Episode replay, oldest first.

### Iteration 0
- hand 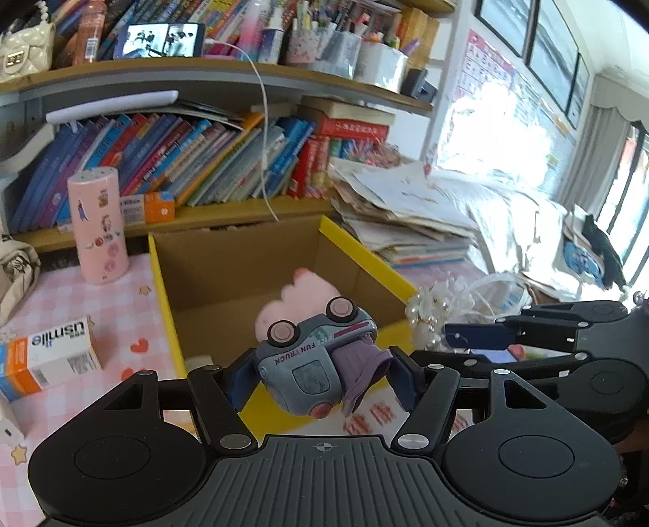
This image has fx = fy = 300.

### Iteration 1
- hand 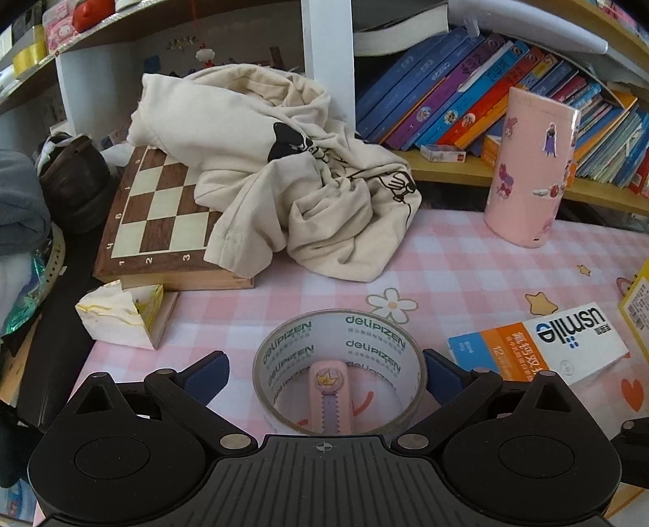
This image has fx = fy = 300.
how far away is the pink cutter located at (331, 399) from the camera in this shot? 16.0 centimetres.
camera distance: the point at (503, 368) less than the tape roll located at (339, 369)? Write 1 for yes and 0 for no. 1
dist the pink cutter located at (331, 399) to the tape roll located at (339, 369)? 2.2 centimetres.
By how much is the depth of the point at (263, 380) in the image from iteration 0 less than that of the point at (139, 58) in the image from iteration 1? 29.5 centimetres.
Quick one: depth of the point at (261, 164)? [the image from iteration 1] 21.2 centimetres.
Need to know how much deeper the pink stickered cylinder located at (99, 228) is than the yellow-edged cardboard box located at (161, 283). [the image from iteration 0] 9.8 centimetres.
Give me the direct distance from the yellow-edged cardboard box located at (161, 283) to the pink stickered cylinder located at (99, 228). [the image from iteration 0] 21.4 centimetres.
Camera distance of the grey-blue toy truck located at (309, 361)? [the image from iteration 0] 12.0 centimetres.
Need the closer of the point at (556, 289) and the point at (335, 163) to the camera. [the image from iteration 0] The point at (335, 163).
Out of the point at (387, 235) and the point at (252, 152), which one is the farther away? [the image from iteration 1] The point at (387, 235).
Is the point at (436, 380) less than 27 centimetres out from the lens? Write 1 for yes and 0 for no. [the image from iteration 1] 1
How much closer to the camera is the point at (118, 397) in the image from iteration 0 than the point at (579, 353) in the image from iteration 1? 6.7 centimetres.
